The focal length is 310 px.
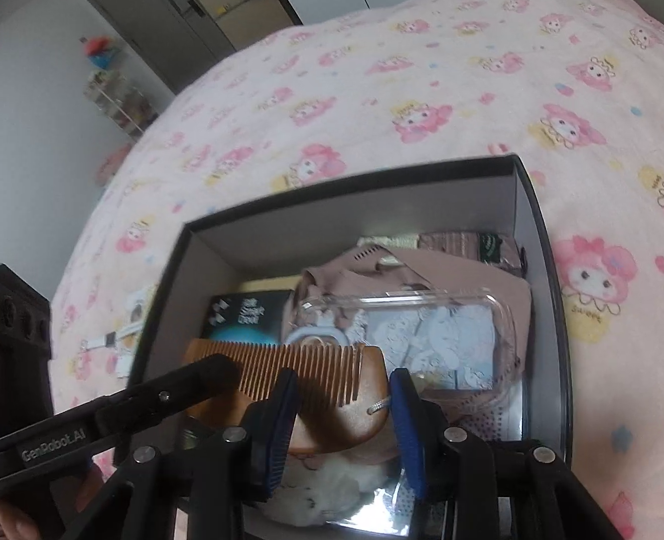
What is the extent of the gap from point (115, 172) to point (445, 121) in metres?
2.219

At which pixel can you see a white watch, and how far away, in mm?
(107, 339), 435 mm

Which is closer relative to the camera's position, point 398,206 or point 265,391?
point 265,391

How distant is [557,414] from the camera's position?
9.9 cm

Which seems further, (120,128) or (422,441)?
(120,128)

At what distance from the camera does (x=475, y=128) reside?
30.8 cm

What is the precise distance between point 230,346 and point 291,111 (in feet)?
1.593

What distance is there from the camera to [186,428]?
0.764 feet

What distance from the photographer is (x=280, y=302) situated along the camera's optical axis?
0.860 feet

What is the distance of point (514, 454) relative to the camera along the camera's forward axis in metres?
0.061

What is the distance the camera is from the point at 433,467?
2.44 inches

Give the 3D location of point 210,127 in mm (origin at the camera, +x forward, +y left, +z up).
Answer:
(670, 303, 361)

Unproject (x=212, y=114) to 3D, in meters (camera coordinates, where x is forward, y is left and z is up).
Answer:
(0.717, 0.324, 0.428)

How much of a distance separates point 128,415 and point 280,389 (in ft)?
0.209

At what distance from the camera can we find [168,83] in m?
2.201

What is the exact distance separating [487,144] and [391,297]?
0.221 metres

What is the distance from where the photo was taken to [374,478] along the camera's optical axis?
0.142 m

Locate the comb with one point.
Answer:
(296, 379)

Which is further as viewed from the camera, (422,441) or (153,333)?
(153,333)

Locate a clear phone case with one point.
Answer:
(426, 334)
